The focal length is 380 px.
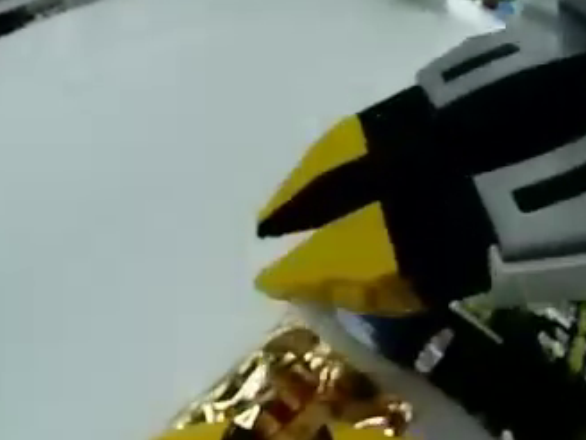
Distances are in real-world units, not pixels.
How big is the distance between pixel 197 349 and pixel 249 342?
0.068 ft

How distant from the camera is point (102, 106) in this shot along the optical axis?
0.290 metres

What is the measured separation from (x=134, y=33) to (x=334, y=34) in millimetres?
283

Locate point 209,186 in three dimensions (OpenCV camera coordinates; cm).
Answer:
(-4.7, -1.9, 21.2)

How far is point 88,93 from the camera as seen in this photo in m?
0.313

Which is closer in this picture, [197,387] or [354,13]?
[197,387]

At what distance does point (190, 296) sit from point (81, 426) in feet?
0.238

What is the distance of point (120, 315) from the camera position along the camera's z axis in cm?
14.7

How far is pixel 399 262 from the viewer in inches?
3.21

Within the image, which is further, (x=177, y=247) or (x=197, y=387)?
(x=177, y=247)

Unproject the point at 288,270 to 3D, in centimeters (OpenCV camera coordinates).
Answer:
(-0.1, 1.3, 9.9)

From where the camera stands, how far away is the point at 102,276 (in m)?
0.161

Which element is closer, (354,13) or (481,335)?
(481,335)

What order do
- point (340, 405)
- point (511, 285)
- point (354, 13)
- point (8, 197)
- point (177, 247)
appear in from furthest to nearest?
1. point (354, 13)
2. point (8, 197)
3. point (177, 247)
4. point (340, 405)
5. point (511, 285)

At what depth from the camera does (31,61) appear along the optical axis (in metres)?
0.420

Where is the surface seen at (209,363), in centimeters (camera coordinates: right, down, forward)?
(-3.1, 5.4, 13.4)

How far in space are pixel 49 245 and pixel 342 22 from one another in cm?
52.0

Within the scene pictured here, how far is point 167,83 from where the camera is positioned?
321 millimetres

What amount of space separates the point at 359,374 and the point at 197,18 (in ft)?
1.851

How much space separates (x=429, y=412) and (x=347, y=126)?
0.106 metres

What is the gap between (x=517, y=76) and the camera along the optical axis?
0.083 metres

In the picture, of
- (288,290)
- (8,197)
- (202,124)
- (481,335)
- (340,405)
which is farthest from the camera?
(202,124)

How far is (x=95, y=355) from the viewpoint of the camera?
5.18 inches
